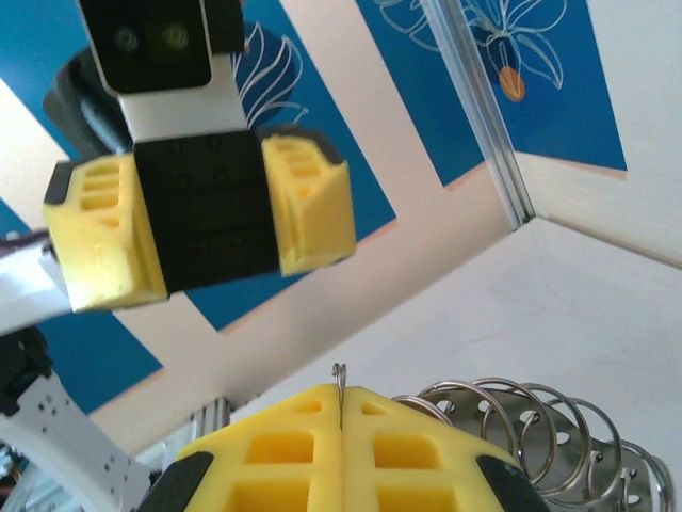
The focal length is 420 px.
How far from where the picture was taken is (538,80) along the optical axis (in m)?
0.615

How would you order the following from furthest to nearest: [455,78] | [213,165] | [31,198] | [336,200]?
1. [455,78]
2. [31,198]
3. [213,165]
4. [336,200]

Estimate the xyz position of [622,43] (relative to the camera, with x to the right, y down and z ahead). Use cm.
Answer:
(31.5, -23.6, 46.1)

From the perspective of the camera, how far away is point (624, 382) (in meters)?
0.466

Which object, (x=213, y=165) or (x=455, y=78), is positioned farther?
(x=455, y=78)

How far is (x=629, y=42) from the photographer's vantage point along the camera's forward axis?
0.453 meters

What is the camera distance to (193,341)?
0.800 meters

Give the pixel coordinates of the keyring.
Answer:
(533, 421)

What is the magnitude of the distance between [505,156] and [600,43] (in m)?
0.320

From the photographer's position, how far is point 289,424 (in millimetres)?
73

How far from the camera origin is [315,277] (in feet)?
2.679

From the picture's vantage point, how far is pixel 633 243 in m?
0.632

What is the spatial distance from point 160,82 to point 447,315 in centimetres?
63.0

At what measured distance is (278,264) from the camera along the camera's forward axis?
199 mm

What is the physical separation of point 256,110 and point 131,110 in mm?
564

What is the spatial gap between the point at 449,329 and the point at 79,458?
0.525 meters

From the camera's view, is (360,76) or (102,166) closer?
(102,166)

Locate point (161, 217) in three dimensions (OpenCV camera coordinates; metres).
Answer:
(-0.076, -0.017, 0.178)
